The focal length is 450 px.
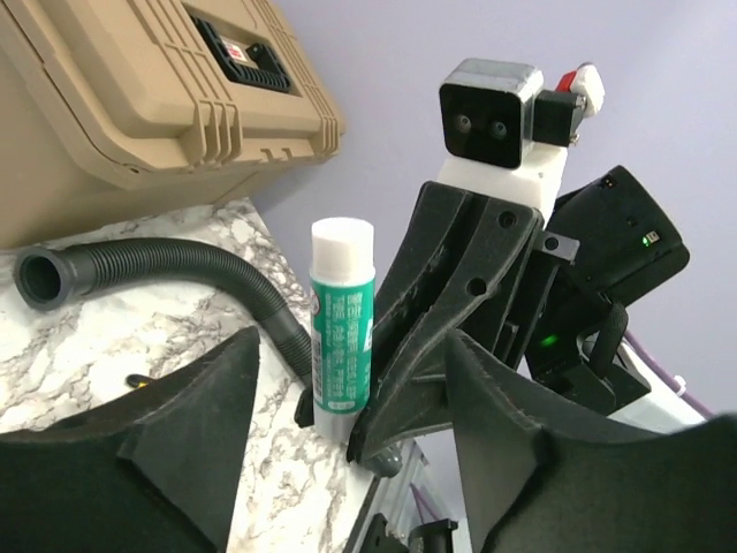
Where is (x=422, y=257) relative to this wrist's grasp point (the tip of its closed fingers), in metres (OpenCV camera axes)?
(0.028, -0.029, 0.047)

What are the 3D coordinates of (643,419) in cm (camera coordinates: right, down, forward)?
(19.0, 9.7, 31.3)

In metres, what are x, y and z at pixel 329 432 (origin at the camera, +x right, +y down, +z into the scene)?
(-0.015, 0.052, 0.156)

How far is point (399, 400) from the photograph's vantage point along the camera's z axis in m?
0.167

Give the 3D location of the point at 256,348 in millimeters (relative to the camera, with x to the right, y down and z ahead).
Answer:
(-37, 21, 142)

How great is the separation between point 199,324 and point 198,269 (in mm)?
67

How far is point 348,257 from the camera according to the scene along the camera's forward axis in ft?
0.412

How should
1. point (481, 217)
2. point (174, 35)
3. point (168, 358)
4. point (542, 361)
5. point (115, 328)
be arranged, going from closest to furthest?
point (481, 217) → point (542, 361) → point (174, 35) → point (115, 328) → point (168, 358)

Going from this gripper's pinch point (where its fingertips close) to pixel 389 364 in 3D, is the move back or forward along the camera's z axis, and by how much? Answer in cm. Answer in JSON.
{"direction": "forward", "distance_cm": 2.0}

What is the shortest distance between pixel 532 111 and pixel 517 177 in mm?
29

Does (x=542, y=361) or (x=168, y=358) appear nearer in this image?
(x=542, y=361)

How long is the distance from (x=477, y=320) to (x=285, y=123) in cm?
37.3

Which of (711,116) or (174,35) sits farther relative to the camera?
(711,116)

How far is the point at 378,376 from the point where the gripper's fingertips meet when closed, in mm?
28

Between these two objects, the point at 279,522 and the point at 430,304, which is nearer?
the point at 430,304

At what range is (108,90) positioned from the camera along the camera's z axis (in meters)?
0.288

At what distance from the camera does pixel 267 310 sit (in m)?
0.619

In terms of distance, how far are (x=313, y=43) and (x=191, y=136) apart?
1.436 feet

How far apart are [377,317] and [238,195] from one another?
0.584m

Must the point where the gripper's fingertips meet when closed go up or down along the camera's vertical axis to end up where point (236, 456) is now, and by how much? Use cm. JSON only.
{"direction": "down", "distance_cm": 2.8}

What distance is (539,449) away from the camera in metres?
0.065

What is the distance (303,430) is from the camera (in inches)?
24.20

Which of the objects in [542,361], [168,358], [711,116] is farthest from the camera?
[711,116]

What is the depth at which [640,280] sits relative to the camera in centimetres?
25.9

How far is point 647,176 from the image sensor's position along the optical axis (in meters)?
0.623

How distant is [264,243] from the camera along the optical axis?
74.5 centimetres

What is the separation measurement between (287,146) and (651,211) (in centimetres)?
39.6
